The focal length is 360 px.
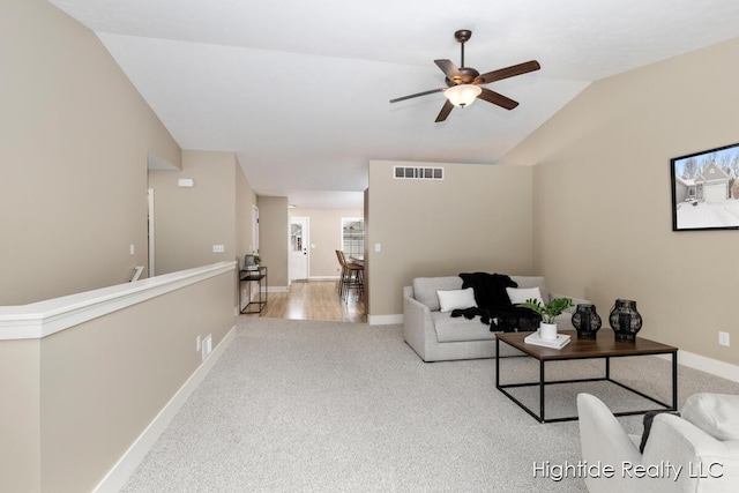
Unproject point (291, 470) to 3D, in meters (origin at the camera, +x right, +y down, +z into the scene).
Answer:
(-0.41, 1.17, 1.89)

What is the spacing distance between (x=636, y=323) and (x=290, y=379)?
9.16 ft

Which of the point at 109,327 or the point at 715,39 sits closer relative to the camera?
the point at 109,327

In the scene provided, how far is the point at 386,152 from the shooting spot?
567 centimetres

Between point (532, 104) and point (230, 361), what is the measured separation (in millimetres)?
4845

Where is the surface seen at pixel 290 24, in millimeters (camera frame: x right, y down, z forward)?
(-648, -1817, 2969)

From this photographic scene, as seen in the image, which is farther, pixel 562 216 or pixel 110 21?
pixel 562 216

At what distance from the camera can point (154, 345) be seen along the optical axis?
7.36 feet

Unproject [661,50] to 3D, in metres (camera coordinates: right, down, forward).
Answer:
(2.73, -1.84, 3.39)

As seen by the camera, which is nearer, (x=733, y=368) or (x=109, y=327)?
(x=109, y=327)

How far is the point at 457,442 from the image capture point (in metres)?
2.14

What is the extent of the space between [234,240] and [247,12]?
3.45 meters

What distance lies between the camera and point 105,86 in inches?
136

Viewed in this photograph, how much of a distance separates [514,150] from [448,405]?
475cm

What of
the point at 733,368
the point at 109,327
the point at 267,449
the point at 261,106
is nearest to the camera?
the point at 109,327

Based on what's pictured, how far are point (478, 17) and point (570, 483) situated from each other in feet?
10.3

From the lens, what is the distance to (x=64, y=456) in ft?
4.54

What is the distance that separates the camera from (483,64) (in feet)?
12.0

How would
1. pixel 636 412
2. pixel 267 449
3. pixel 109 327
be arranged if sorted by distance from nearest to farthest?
pixel 109 327 → pixel 267 449 → pixel 636 412

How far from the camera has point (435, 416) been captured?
2479 mm

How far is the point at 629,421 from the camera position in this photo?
238 centimetres

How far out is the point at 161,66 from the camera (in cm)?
372

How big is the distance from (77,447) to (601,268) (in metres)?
5.00
